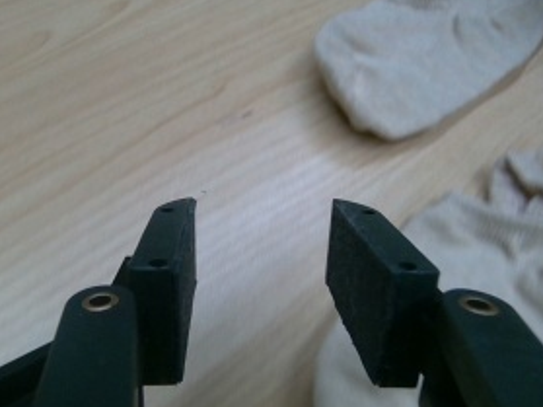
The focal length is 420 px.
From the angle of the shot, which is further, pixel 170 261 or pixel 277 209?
pixel 277 209

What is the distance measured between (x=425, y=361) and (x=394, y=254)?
19 mm

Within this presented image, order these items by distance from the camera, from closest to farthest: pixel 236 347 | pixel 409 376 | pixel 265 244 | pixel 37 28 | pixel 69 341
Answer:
pixel 69 341 → pixel 409 376 → pixel 236 347 → pixel 265 244 → pixel 37 28

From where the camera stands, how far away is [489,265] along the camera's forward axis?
0.165 m

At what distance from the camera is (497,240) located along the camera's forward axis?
16.7 cm

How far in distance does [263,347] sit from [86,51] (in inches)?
6.91

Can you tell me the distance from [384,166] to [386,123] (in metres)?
0.024

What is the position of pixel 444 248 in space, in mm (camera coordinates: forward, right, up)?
(169, 65, -17)

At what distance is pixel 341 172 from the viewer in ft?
0.608

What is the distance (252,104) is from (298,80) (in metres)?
0.030

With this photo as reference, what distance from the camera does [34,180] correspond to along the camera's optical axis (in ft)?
0.543

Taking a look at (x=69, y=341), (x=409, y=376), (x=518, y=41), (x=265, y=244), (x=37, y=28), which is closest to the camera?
(x=69, y=341)

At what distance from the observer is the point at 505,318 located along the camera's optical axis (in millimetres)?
69

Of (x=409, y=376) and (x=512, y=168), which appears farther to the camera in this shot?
(x=512, y=168)

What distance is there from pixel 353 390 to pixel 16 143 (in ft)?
0.550

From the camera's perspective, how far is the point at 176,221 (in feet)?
0.300

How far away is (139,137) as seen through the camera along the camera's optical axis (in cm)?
18.5

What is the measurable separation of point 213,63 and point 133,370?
19.0cm

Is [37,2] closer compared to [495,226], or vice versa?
[495,226]

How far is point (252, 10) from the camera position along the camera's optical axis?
0.810 ft

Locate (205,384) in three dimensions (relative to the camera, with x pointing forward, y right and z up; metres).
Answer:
(0.131, -0.021, -0.057)

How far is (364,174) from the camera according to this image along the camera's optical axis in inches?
7.33

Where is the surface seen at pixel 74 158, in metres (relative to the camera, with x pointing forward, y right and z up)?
(0.174, -0.085, 0.019)
